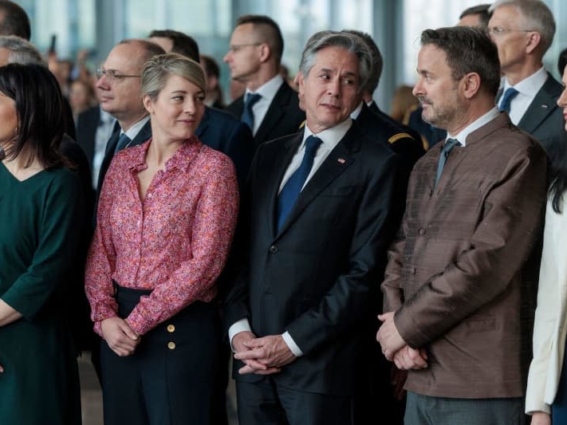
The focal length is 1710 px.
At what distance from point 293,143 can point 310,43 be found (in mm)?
362

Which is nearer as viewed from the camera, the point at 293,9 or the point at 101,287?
the point at 101,287

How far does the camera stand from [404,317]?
16.7 ft

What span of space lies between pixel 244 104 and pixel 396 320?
450cm

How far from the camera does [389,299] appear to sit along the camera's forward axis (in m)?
5.40

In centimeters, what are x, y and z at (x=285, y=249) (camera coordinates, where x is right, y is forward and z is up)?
(1, 564, -12)

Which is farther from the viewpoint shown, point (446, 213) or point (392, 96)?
point (392, 96)

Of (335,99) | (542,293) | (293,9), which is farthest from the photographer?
(293,9)

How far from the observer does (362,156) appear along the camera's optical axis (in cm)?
575

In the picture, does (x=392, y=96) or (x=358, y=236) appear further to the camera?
(x=392, y=96)

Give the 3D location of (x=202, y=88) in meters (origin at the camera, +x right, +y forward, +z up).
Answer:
(-0.29, 6.05, 0.44)

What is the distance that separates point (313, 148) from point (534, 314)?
1192 millimetres

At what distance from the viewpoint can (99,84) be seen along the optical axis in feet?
23.5

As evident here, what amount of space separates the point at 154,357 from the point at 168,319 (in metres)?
0.14

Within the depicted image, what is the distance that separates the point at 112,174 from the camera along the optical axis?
6156 millimetres

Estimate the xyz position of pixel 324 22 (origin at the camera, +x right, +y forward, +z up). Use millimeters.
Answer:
(613, 25248, 2807)

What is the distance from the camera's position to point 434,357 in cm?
509

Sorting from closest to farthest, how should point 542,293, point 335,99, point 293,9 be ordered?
point 542,293, point 335,99, point 293,9

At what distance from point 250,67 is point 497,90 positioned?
4.23 m

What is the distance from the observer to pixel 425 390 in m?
5.08

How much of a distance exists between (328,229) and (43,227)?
3.26ft

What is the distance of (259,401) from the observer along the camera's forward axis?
5682 mm

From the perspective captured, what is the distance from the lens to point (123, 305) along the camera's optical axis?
5.87 m
